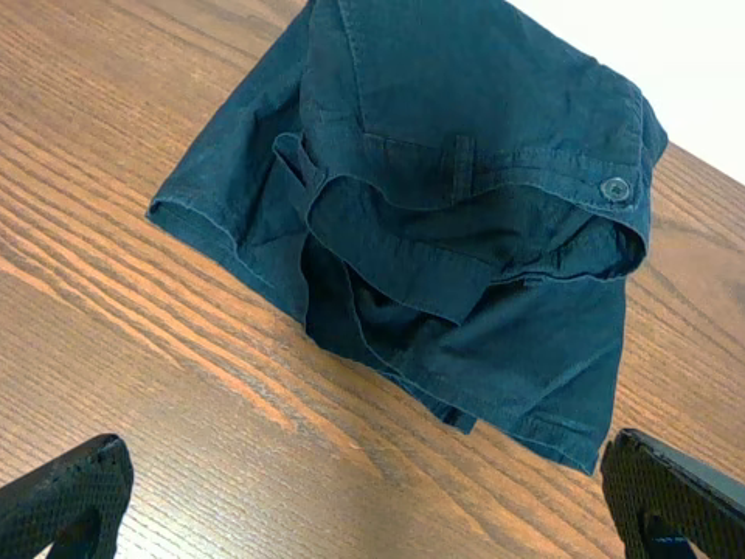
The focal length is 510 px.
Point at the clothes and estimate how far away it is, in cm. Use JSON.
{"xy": [458, 187], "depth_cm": 31.7}
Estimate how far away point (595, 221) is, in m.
0.32
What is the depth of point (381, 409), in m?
0.31
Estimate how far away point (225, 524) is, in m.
0.28
